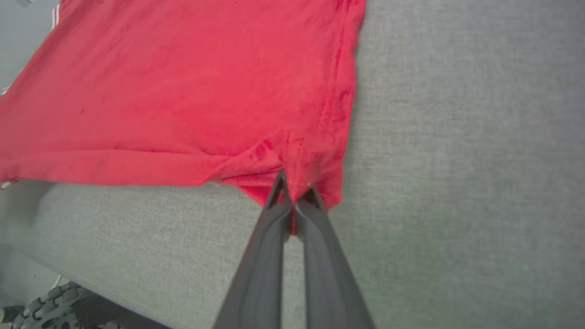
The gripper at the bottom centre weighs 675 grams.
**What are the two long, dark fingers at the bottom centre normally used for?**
They are normally used for gripping and holding things.

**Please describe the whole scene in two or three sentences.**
A piece of red cloth, possibly a garment, is spread over a plain grey surface. Two dark gripper fingers reach up from the bottom of the picture and meet at the cloth's lower edge. Some black mechanical-looking parts are visible in the bottom left corner.

**which of the garment at (x=183, y=82) and pixel (x=401, y=127) does the camera see from farther away**
the garment at (x=183, y=82)

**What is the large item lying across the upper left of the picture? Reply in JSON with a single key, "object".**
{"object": "red cloth item"}

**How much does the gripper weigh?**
The gripper weighs 675 grams.

